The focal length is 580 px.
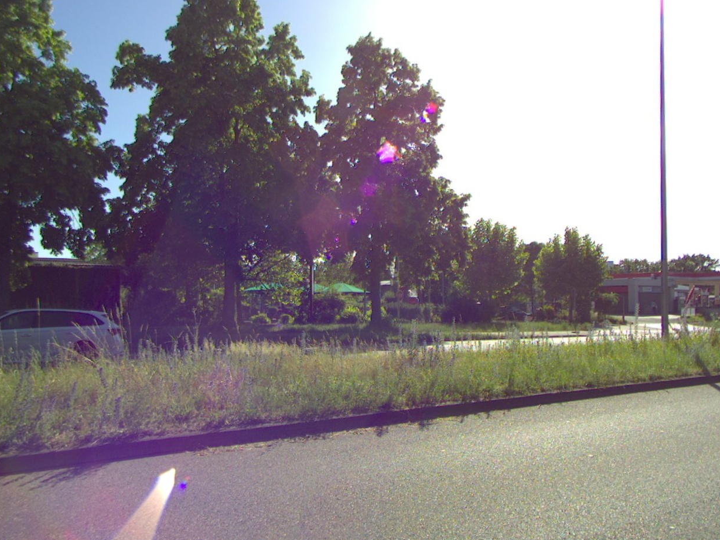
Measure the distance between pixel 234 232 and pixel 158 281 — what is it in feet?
43.6

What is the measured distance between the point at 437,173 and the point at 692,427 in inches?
1192

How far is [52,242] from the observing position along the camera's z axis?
21.3m

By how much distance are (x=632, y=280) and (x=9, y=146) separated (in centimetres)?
7460

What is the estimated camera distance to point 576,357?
10.9 m

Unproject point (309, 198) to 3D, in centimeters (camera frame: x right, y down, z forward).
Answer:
(-243, -323, 2704)

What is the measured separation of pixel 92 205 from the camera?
22.8 m

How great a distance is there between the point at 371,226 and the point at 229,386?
2341 centimetres

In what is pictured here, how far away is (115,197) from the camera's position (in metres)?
27.3

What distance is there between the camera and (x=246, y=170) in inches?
992

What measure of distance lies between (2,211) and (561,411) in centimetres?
2263

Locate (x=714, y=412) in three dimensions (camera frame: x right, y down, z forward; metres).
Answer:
(4.59, 1.79, 7.99)

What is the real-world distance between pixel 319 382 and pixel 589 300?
51.2m

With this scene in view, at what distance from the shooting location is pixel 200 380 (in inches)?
274

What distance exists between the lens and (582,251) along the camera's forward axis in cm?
5469

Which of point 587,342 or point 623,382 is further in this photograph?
point 587,342

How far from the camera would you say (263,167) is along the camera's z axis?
96.5ft

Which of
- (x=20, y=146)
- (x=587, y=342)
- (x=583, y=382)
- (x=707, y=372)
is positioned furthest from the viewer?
(x=20, y=146)

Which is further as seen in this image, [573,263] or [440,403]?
[573,263]

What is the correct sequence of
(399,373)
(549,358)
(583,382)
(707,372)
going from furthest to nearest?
(707,372), (549,358), (583,382), (399,373)

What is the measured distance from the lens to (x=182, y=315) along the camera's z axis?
103 ft

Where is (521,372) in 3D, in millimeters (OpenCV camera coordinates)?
(2462, 1521, 9178)

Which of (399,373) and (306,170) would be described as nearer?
(399,373)
